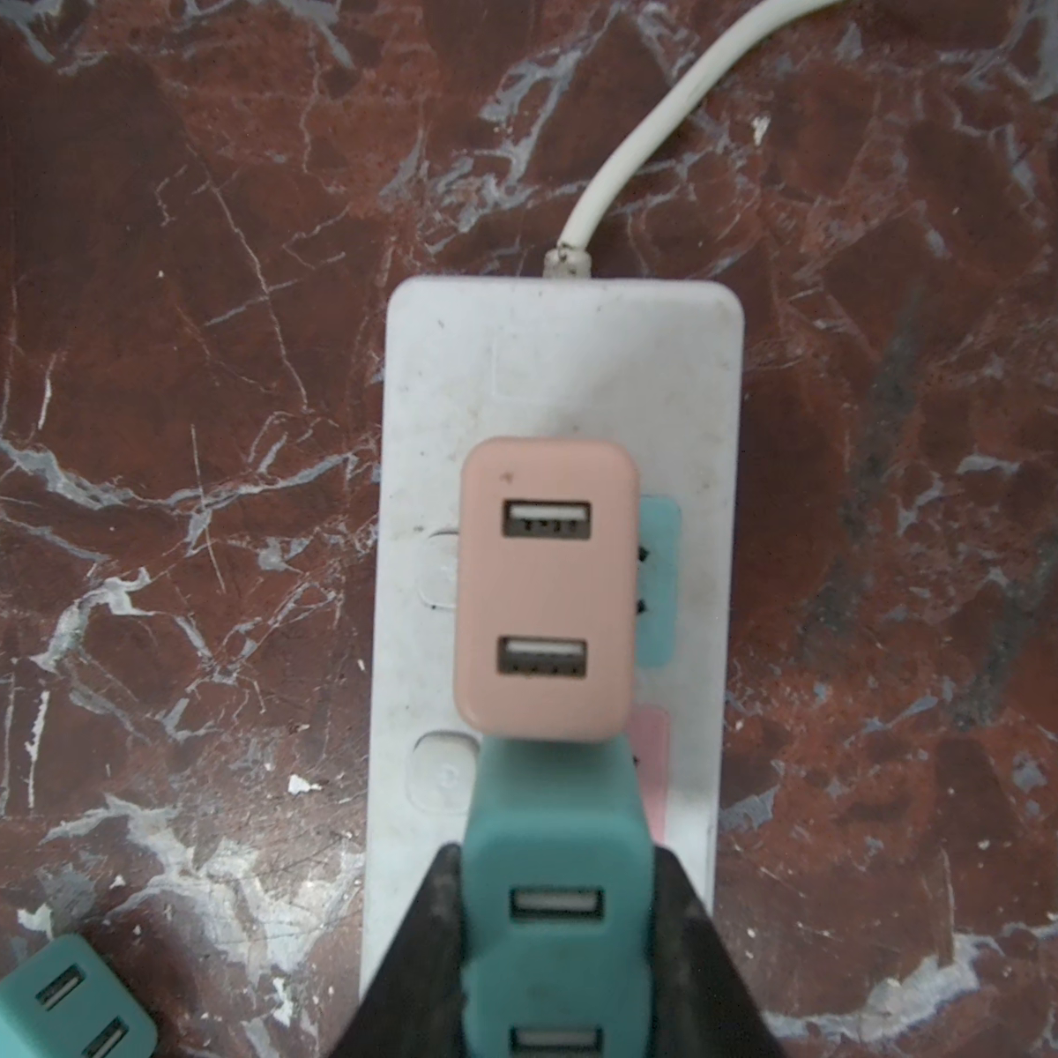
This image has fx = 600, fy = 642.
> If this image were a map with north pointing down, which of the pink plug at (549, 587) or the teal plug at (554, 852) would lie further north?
the teal plug
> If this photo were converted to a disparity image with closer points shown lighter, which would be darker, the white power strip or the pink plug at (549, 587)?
the white power strip
